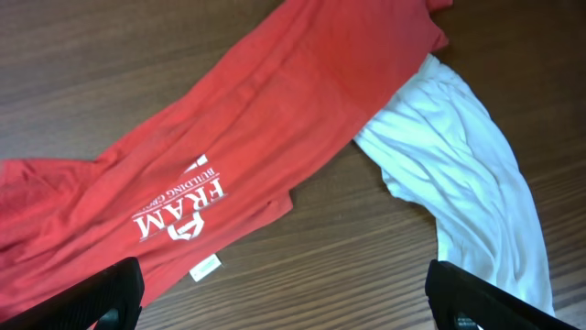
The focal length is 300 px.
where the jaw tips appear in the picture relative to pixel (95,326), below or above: Above
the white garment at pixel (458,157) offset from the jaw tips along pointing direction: 0.239 m
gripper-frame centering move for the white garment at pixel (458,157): Right: 0.189 m, down: 0.061 m
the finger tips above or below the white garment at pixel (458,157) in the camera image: Below
